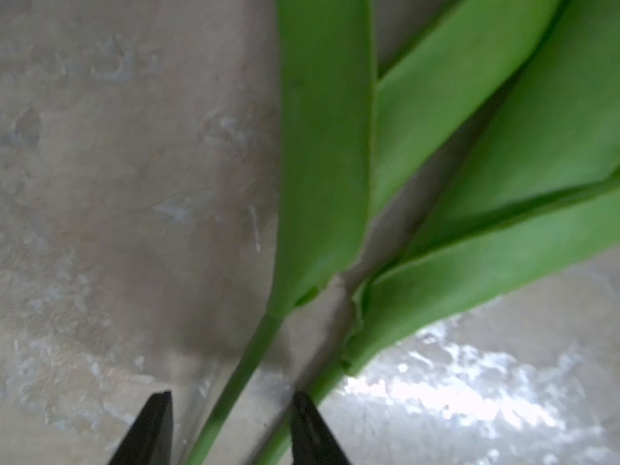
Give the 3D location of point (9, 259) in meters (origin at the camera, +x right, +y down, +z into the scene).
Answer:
(-0.088, 0.008, 0.085)

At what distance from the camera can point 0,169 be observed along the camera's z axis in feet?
0.255

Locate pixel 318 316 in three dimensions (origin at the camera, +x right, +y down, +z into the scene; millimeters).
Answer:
(1, 21, 97)

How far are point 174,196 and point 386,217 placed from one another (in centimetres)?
5.3

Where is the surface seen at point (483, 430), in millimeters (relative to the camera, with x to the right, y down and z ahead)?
(44, 49, 110)

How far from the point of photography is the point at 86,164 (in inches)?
3.14

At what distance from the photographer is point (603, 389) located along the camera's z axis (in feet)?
0.353

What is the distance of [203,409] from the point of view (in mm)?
103

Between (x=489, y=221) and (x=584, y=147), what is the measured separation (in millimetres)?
19

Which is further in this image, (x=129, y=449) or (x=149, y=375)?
(x=149, y=375)

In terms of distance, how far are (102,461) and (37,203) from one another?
3.31 inches

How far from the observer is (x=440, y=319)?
3.56 inches

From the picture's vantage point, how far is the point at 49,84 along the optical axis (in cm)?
7.3

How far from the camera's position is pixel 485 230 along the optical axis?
81 millimetres

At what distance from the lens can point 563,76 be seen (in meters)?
0.074

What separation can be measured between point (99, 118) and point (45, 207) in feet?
0.096

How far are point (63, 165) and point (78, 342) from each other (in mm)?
51

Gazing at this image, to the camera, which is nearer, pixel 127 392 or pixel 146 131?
pixel 146 131

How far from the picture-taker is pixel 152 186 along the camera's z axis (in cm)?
8.3

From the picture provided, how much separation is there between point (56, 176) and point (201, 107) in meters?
0.044

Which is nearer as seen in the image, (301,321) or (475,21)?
(475,21)
